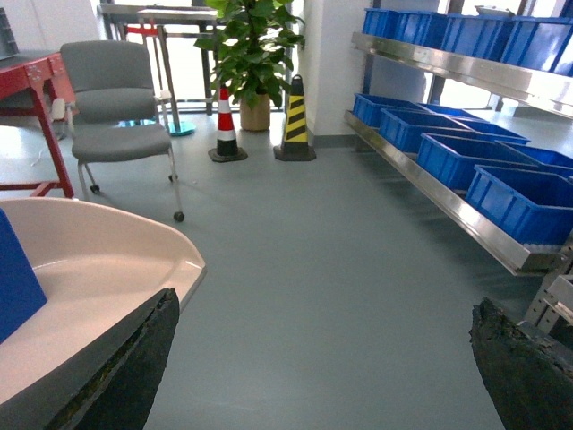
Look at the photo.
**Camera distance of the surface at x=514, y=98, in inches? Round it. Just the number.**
51

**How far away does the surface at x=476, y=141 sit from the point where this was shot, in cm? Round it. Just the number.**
195

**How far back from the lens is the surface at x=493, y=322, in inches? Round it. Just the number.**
3

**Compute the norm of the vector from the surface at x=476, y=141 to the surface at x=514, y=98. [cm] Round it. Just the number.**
68

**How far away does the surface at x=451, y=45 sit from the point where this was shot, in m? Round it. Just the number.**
1.67

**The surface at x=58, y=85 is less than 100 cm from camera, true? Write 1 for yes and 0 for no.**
0

